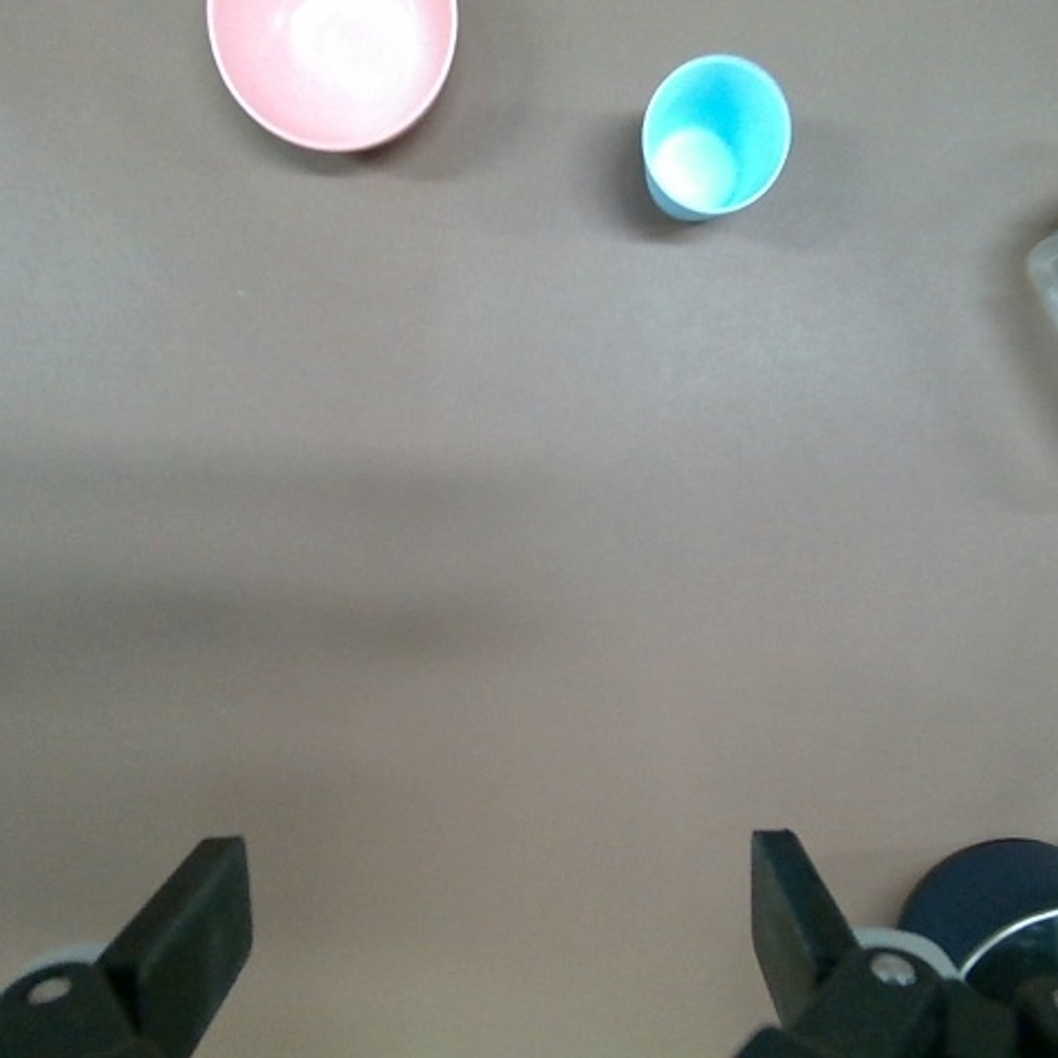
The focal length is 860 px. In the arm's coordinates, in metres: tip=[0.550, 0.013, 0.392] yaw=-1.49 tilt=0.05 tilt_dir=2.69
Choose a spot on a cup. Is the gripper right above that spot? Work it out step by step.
Cup: pixel (719, 115)
Going straight down, the gripper lands at: (554, 528)
Error right in the image ≈ 0.096 m
Error up in the image ≈ 0.237 m
Image right, in the arm's axes = (cos(yaw), sin(yaw)) = (cos(-1.49), sin(-1.49)) = (0.081, -0.997)
Image up, in the arm's axes = (-sin(yaw), cos(yaw)) = (0.997, 0.081)
Move = error right * image right + error up * image up = 0.096 * (0.081, -0.997) + 0.237 * (0.997, 0.081) = (0.244, -0.077) m
New position = tip + move = (0.550, 0.013) + (0.244, -0.077) = (0.794, -0.064) m
Length of the move = sqrt(0.244^2 + (-0.077)^2) = 0.256 m
Lined up (within 0.02 m)? 0.256 >= 0.02, so no
